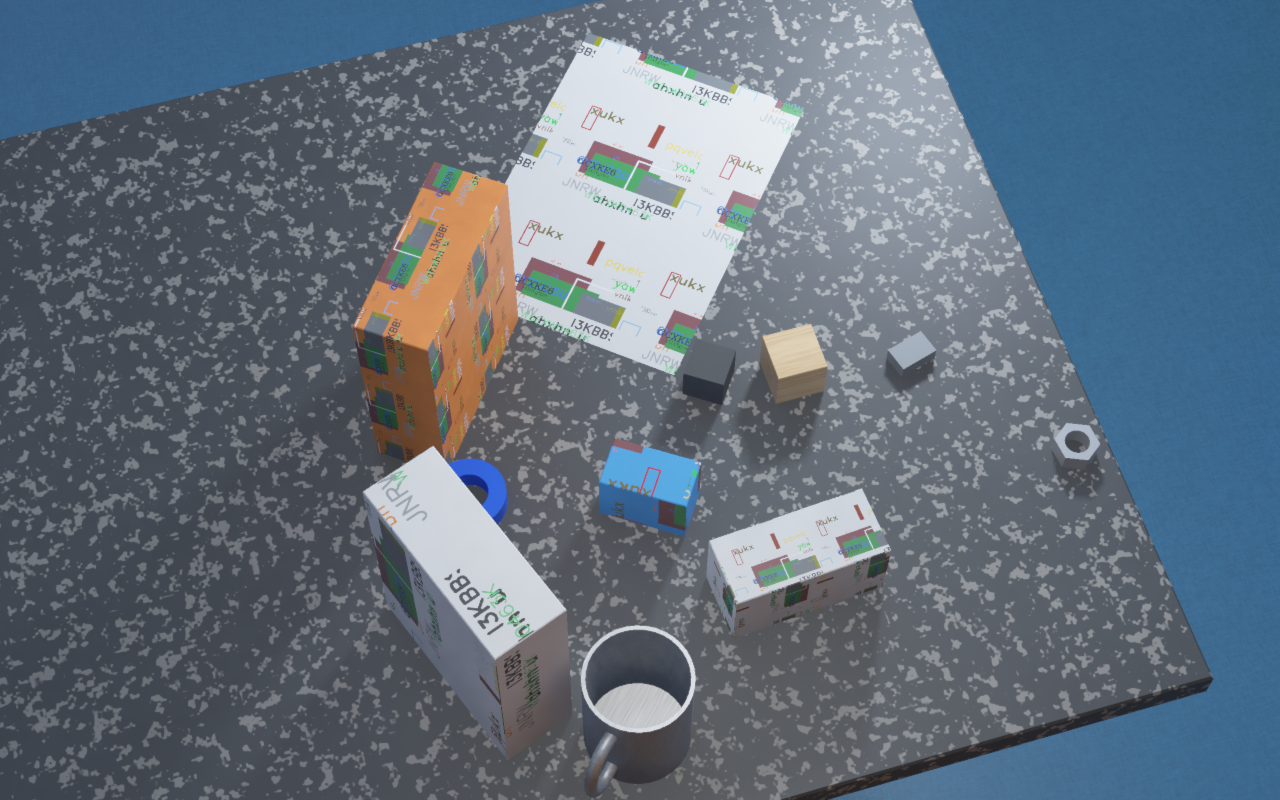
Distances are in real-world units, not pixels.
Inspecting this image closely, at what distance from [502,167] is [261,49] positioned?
50.75 inches

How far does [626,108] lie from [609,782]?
63.7cm

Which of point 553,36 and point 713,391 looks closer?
point 713,391

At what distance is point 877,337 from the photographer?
1.96 m

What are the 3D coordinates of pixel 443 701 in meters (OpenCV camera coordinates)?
(-0.152, 0.233, 1.800)

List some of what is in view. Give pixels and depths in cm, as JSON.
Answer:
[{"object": "box", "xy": [471, 602], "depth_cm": 162.1}]

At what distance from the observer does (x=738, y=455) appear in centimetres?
190.4

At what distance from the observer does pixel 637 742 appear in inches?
66.55

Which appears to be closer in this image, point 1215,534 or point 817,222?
point 817,222

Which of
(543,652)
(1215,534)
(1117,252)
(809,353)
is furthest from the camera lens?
(1117,252)

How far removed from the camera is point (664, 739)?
169.8 cm

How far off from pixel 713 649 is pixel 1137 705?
0.33 metres

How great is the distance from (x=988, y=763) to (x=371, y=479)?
1111mm

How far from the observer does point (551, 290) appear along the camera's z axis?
1.98 m

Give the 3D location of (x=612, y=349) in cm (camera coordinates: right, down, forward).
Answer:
(-2.3, -4.2, 195.1)

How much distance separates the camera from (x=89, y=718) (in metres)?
1.79

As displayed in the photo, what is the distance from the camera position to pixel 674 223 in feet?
6.60

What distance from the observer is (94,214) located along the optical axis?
2014mm
